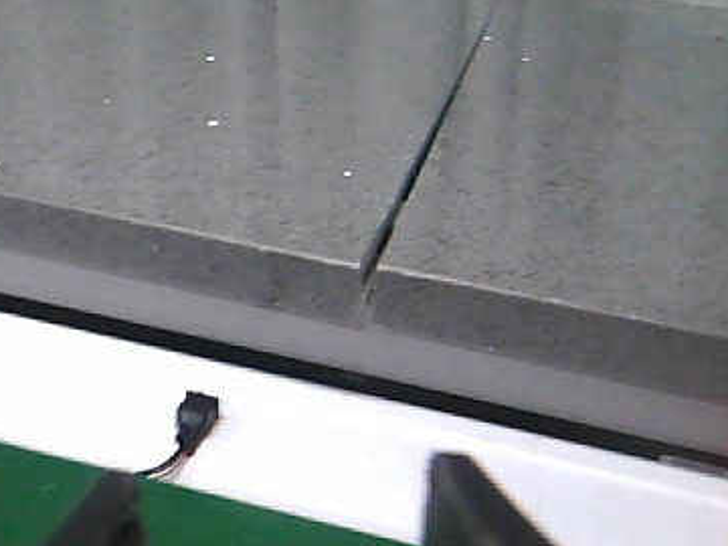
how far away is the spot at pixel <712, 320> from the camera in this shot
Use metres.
0.518 m

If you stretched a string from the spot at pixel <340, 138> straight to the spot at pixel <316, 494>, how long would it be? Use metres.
0.258 m

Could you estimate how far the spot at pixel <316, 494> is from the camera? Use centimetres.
51.8 cm

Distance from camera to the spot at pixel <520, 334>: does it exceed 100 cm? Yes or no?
no

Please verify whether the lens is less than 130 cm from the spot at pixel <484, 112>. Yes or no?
yes

